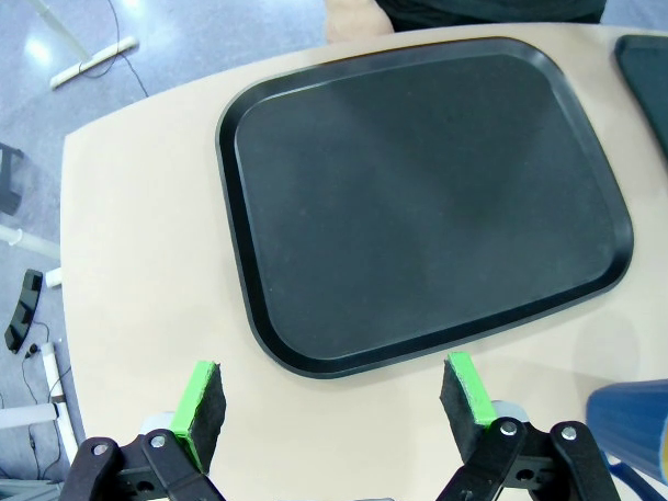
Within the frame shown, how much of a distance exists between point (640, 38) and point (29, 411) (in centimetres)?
170.4

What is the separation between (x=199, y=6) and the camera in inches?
60.29

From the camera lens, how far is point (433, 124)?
0.332 meters

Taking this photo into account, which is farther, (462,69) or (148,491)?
(462,69)

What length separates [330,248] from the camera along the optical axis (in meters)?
0.312

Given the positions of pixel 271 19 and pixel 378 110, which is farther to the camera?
pixel 271 19

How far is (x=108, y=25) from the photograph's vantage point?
5.144 feet

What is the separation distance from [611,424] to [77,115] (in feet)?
6.434

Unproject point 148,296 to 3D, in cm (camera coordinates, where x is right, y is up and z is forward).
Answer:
(-15.9, -3.9, 31.5)

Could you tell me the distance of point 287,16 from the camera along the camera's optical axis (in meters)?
1.463

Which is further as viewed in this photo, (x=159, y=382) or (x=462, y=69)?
(x=462, y=69)

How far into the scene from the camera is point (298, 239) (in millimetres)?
315

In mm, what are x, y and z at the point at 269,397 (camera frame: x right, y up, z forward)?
(-50, -114, 292)

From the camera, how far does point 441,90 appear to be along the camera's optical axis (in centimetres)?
34.0

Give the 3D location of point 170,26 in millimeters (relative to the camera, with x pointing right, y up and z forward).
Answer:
(-745, 1025, 1512)

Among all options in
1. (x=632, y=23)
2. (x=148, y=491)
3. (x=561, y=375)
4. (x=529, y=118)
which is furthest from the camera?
(x=632, y=23)

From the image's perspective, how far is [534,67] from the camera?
13.51 inches

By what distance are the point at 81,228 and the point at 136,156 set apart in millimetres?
90

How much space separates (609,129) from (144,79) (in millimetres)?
1670

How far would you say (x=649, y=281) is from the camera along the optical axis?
0.292 metres

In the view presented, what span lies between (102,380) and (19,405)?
4.694 feet

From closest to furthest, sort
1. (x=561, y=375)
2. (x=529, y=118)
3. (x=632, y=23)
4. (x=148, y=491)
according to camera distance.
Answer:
(x=148, y=491) → (x=561, y=375) → (x=529, y=118) → (x=632, y=23)

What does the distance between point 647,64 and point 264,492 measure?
0.623 m
